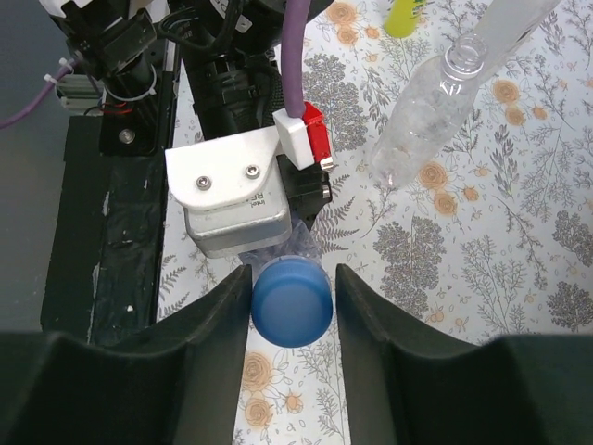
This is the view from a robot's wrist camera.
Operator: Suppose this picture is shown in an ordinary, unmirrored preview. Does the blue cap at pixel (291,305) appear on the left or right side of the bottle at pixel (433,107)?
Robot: Left.
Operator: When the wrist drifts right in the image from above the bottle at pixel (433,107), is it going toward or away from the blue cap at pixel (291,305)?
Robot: Away from.
